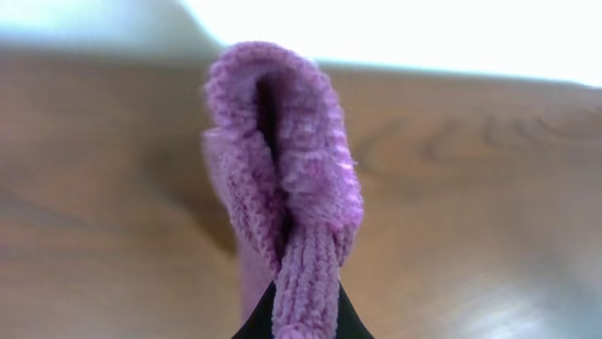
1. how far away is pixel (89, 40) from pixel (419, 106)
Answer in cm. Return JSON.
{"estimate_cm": 35.5}
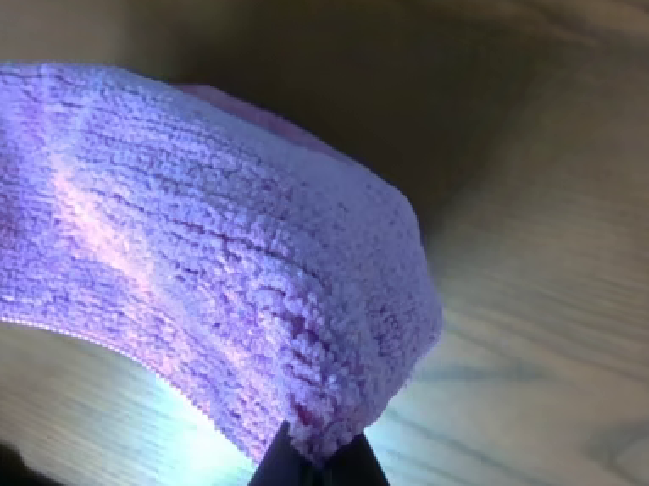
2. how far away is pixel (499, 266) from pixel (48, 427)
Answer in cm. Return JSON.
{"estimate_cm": 34.7}
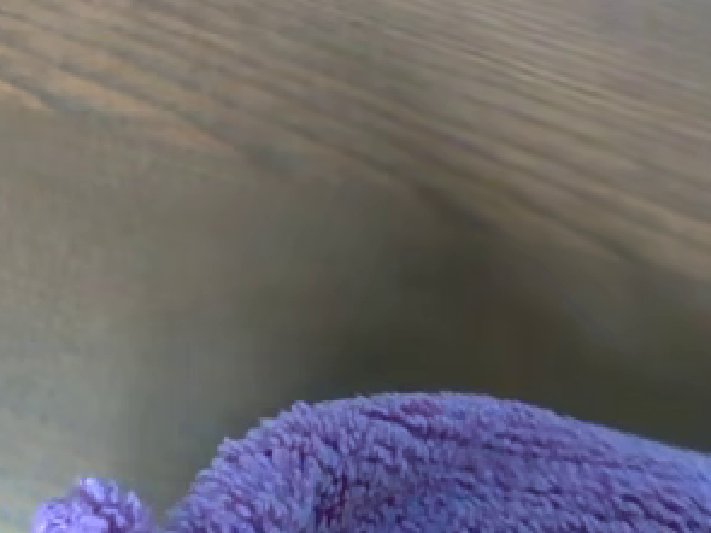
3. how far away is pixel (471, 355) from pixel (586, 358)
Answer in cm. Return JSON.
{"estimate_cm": 5.3}
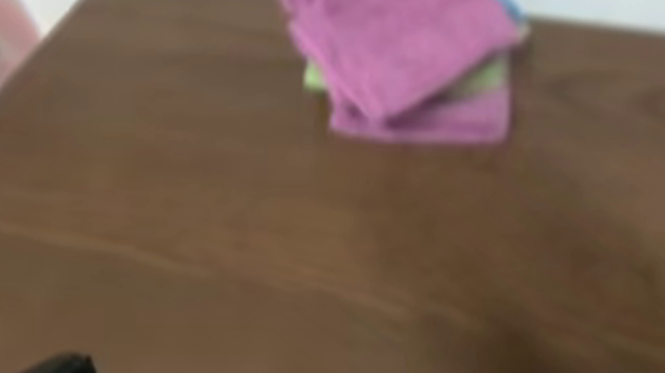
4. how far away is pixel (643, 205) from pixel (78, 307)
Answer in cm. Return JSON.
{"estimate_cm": 43.8}
